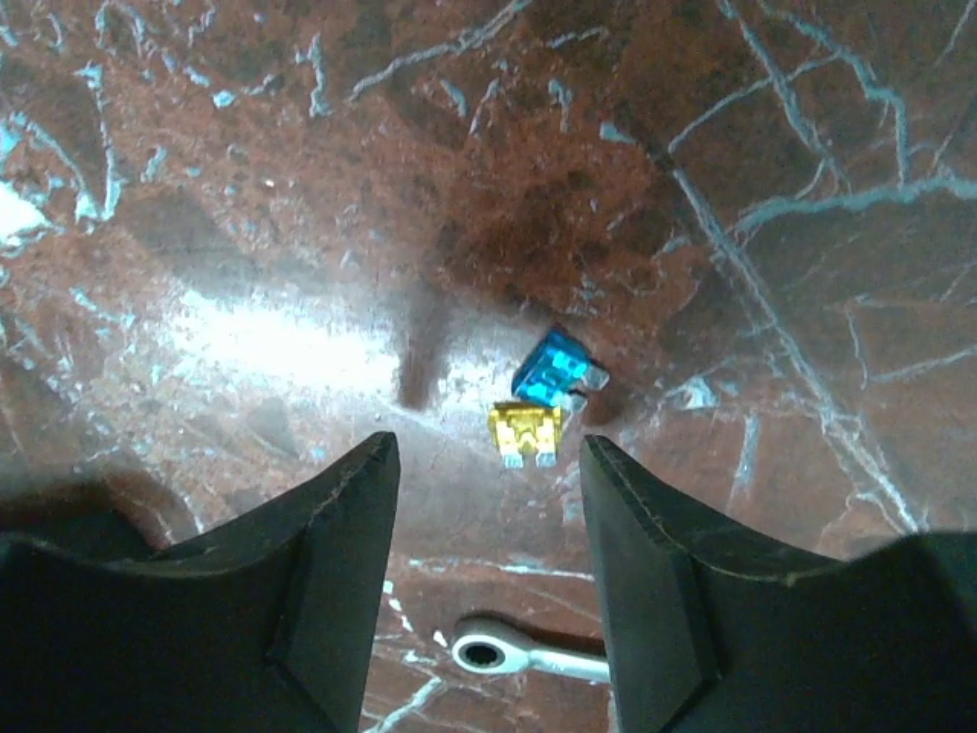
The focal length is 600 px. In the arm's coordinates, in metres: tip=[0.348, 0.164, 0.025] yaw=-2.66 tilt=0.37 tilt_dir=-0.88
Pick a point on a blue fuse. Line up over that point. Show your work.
Blue fuse: at (553, 370)
Spot straight below the gripper: (474, 418)
Error right in the picture ≈ 0.020 m
Error up in the picture ≈ 0.018 m
Picture right, in the arm's axes = (cos(yaw), sin(yaw)) = (cos(-2.66), sin(-2.66)) = (-0.886, -0.463)
Picture up, in the arm's axes = (-sin(yaw), cos(yaw)) = (0.463, -0.886)
Move = error right · picture right + error up · picture up = 0.020 · (-0.886, -0.463) + 0.018 · (0.463, -0.886) = (-0.009, -0.025) m
New position = tip + move = (0.348, 0.164) + (-0.009, -0.025) = (0.339, 0.139) m
Distance to move = √((-0.009)² + (-0.025)²) = 0.027 m
Lined up already (within 0.02 m)? 0.027 ≥ 0.02, so no
